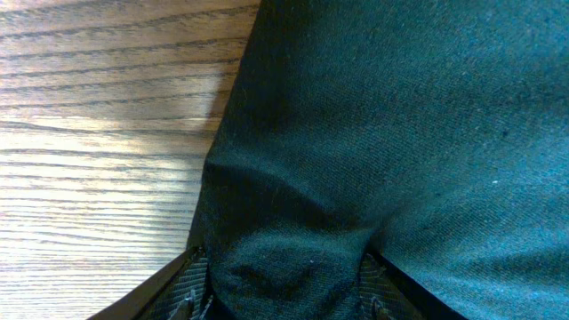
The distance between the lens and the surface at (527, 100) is 89 mm.
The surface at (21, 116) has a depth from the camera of 98 mm.
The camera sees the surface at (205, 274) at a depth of 98 mm.
